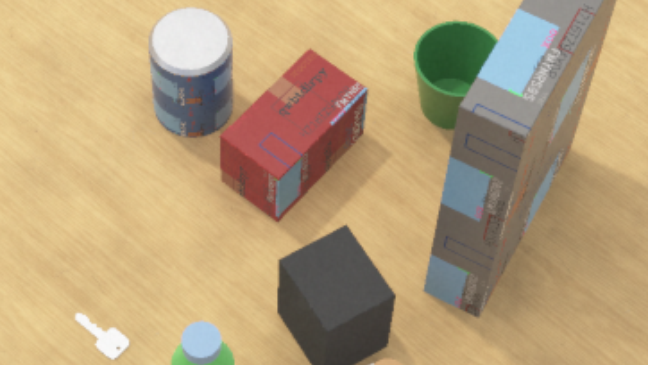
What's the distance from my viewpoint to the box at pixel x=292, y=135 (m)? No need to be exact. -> 1.4
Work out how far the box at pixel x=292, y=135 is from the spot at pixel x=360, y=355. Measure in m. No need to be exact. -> 0.2
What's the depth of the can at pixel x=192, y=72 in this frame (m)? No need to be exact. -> 1.4
